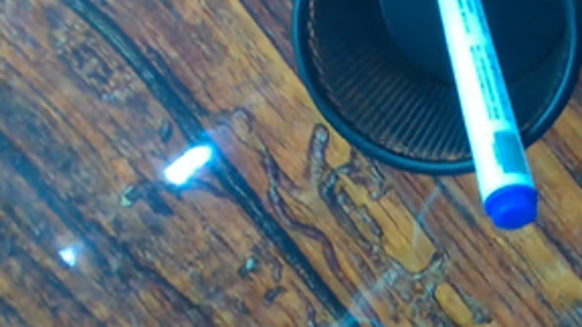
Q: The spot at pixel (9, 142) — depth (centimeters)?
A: 44.9
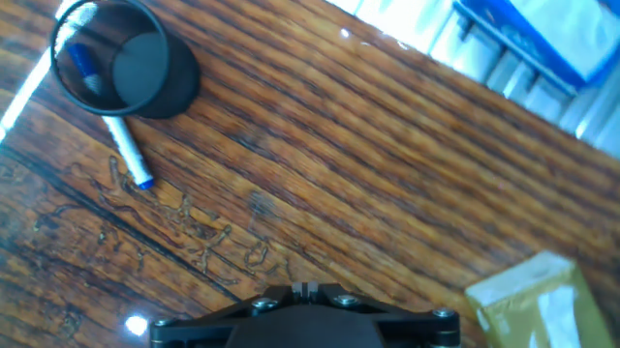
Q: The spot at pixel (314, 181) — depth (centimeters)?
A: 42.6
